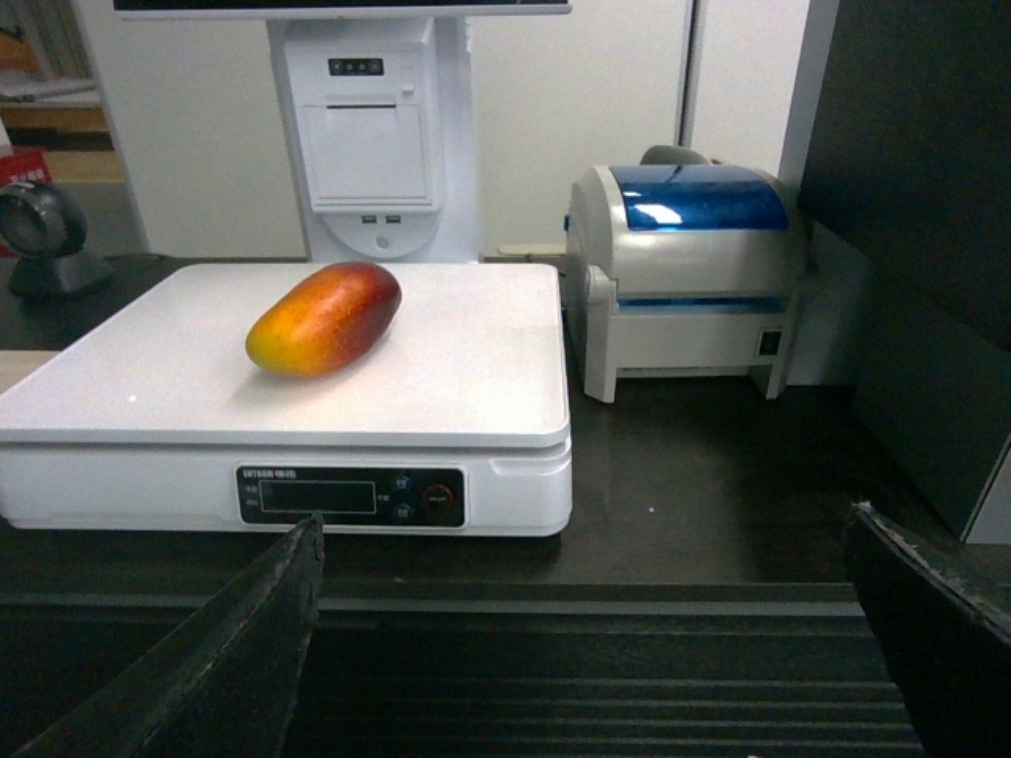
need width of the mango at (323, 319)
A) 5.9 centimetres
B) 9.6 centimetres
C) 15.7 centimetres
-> A
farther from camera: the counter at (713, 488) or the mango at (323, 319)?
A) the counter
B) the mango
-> A
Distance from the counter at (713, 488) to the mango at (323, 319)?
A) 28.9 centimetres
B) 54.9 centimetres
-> A
